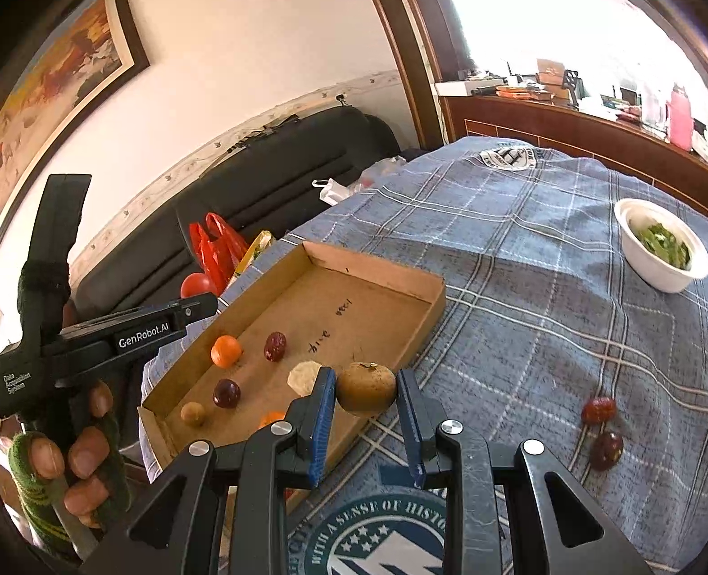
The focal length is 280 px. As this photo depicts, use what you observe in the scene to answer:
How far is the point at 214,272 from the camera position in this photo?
99.2cm

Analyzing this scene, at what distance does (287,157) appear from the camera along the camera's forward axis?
109.1 centimetres

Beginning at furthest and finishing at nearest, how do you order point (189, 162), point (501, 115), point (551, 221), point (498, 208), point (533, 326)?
point (189, 162), point (501, 115), point (498, 208), point (551, 221), point (533, 326)

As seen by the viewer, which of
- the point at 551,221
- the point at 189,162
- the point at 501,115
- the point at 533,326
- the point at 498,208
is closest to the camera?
the point at 533,326

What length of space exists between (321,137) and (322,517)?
4.206 feet

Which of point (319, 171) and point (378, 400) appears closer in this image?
point (378, 400)

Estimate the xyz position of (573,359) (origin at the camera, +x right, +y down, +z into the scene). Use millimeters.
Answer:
(178, 56, 167)

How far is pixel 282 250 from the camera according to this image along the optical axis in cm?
42.0

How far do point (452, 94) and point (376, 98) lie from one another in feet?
2.002

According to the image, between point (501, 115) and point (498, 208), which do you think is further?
point (501, 115)

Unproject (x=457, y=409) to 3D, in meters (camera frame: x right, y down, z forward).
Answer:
(0.078, 0.091, 0.184)

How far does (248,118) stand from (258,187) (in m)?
0.428

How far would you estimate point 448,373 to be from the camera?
21.0 centimetres

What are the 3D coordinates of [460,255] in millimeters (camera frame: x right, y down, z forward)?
(120, -37, 297)

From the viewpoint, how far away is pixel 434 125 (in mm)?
1259

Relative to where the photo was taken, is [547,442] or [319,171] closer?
[547,442]

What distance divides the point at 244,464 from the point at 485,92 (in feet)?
3.630

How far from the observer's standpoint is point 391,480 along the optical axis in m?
0.160

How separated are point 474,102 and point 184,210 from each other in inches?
48.99

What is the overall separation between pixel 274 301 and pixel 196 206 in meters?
0.959

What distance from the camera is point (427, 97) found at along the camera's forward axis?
1.150 m

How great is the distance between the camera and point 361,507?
150 mm

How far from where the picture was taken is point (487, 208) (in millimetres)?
356
